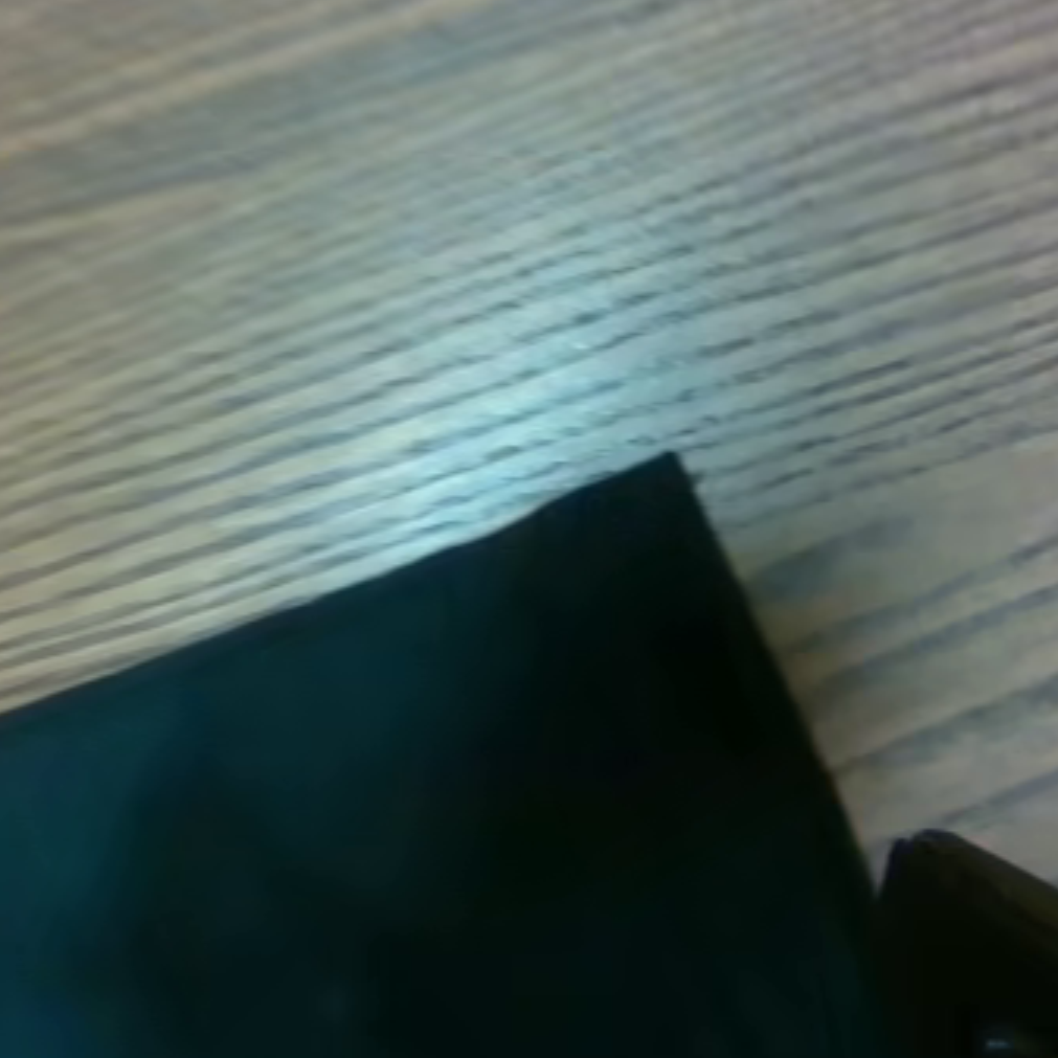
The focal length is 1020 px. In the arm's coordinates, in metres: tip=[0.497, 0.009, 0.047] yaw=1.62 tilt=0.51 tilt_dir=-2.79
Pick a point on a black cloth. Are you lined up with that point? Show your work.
Black cloth: at (422, 839)
Where the gripper would land: (462, 774)
Gap right in the image: about -0.005 m
Gap up in the image: about -0.010 m
Image right, in the arm's axes = (cos(yaw), sin(yaw)) = (cos(1.62), sin(1.62)) = (-0.049, 0.999)
Image up, in the arm's axes = (-sin(yaw), cos(yaw)) = (-0.999, -0.049)
Move = gap right * image right + gap up * image up = -0.005 * (-0.049, 0.999) + (-0.010) * (-0.999, -0.049) = (0.010, -0.005) m
Target = tip + move = (0.497, 0.009) + (0.010, -0.005) = (0.507, 0.004) m
Distance to move = sqrt(0.010^2 + (-0.005)^2) = 0.011 m
Lined up (within 0.02 m)? 0.011 < 0.02, so yes
